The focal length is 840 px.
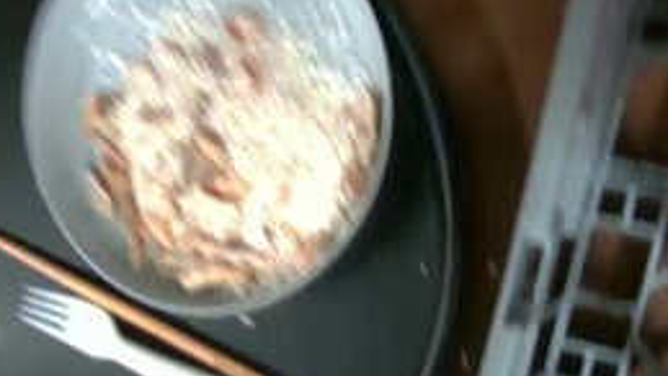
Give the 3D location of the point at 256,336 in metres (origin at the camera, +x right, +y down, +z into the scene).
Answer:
(-0.037, 0.071, 0.397)

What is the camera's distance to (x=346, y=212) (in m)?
0.370

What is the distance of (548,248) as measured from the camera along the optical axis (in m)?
0.273

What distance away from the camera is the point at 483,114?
36.2 centimetres

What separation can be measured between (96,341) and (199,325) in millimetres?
60

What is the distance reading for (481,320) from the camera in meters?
0.358

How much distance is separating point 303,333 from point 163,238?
0.082 meters

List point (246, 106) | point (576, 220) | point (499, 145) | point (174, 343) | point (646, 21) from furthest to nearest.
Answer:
1. point (174, 343)
2. point (246, 106)
3. point (499, 145)
4. point (646, 21)
5. point (576, 220)

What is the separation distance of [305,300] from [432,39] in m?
0.129

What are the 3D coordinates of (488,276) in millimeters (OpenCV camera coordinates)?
(67, 39, 358)

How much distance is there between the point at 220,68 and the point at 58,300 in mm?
153

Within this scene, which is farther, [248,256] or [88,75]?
[88,75]

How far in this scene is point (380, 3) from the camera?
36.0 centimetres

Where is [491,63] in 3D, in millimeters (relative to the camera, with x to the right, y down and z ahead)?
(67, -52, 362)

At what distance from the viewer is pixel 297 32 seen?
385 mm

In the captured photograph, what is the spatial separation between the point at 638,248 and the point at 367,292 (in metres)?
0.118

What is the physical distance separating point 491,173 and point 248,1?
136 mm

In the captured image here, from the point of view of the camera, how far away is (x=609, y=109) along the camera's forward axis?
1.024 feet

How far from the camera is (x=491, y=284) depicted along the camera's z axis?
0.357 metres

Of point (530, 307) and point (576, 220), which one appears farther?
point (576, 220)

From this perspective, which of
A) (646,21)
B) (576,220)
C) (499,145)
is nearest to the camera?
(576,220)

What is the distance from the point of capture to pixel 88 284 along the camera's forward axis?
43.1cm

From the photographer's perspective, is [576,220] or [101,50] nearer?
[576,220]
